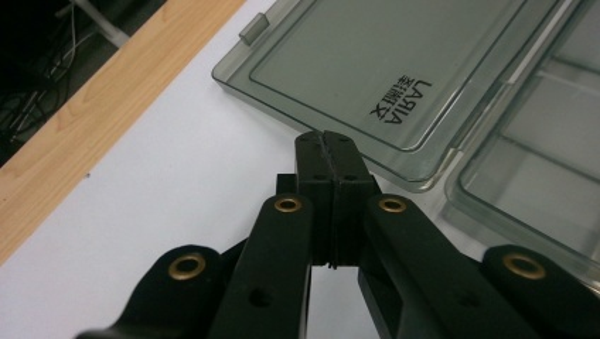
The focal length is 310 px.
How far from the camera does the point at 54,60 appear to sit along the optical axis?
141.0 cm

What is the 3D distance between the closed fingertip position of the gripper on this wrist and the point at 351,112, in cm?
5.6

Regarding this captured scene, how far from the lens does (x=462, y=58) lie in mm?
152

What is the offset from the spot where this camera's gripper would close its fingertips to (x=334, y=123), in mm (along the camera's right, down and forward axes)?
(8, -25, 43)

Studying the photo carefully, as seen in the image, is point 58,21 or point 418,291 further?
point 58,21

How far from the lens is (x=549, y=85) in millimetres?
139

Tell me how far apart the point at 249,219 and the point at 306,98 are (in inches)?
2.79

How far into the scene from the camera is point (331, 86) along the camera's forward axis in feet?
0.542

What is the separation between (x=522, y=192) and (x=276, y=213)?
0.109 metres

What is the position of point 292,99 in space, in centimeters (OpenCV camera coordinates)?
(-0.4, -3.8, 16.8)

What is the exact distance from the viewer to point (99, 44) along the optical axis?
137.5 centimetres

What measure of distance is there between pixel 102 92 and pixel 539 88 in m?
0.288

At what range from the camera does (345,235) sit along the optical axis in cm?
8.9

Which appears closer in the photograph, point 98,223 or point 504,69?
point 504,69

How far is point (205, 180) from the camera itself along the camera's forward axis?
167mm

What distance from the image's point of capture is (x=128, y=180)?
180mm

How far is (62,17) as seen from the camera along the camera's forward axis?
1.452 m

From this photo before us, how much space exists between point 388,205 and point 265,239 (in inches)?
1.37

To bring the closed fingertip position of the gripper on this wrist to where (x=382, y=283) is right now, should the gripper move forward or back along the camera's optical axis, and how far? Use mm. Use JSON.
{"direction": "back", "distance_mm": 34}

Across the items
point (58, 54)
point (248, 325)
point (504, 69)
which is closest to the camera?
point (248, 325)

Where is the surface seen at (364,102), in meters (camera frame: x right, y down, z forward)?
(0.033, -0.034, 0.156)

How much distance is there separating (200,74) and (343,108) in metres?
0.100

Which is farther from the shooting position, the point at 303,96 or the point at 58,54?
the point at 58,54

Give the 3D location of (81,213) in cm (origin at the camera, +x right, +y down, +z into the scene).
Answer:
(-12.8, 2.6, 17.9)

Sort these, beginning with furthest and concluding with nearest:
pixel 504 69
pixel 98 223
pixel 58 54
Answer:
pixel 58 54
pixel 98 223
pixel 504 69

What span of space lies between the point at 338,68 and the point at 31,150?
24.5cm

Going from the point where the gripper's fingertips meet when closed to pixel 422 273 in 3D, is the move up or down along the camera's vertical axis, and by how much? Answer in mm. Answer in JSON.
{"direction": "down", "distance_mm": 17}
